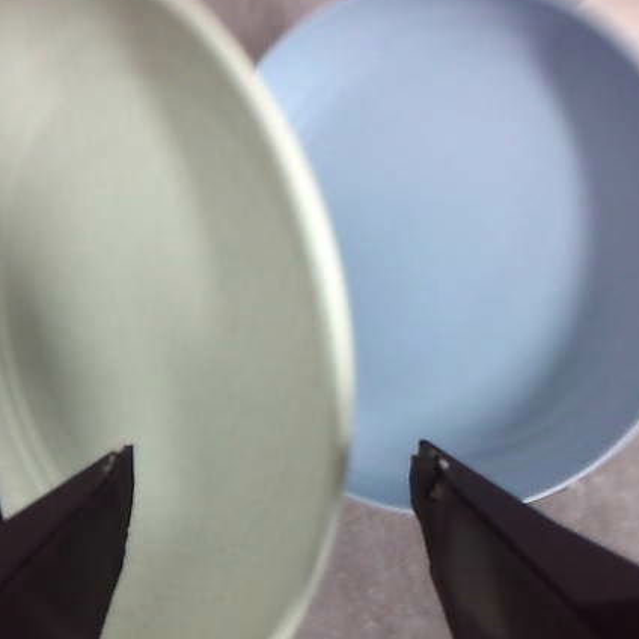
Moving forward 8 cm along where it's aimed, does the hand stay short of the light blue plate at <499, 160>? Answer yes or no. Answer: Yes
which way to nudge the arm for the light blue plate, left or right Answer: Right
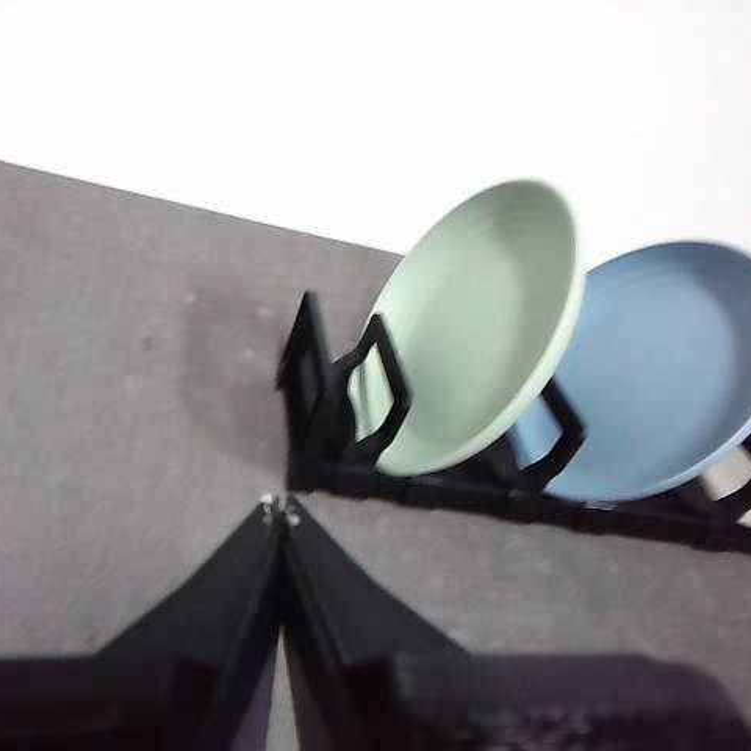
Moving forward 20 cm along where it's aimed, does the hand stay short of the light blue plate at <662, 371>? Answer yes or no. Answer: Yes
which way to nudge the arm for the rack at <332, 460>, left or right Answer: Right
